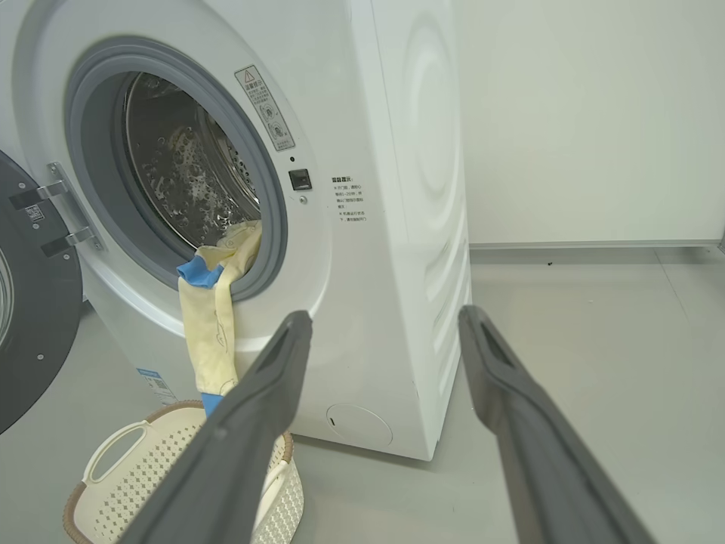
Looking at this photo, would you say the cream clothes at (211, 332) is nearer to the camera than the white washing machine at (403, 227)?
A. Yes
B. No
B.
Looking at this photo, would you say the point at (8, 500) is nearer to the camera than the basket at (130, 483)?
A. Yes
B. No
B.
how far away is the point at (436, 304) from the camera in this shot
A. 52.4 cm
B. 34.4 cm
A.
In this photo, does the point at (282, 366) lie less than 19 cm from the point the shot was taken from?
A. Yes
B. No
A.
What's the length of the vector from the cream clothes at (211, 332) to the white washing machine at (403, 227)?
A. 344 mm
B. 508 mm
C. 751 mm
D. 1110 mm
A.
